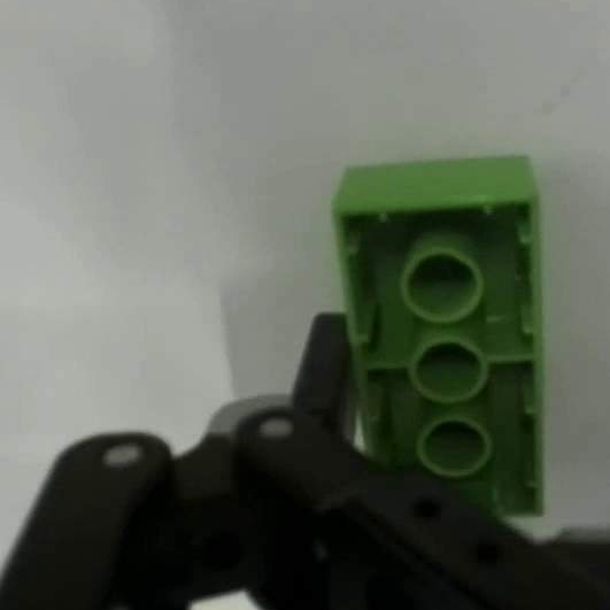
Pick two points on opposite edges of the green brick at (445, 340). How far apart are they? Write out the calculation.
Actual span ≈ 3.2 cm
Edges: (352, 345), (542, 335)
Span in pixels = √((542 - 352)² + (345 - 335)²) = 190 px
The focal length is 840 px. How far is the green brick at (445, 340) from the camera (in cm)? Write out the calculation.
Distance = focal length · actual span / span in pixels = 840 · 3.2 / 190 = 14.1 cm
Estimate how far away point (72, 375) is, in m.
0.174
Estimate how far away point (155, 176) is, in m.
0.154
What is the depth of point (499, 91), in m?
0.144
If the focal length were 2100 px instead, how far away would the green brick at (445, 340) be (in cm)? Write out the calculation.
Distance = focal length · actual span / span in pixels = 2100 · 3.2 / 190 = 35.4 cm
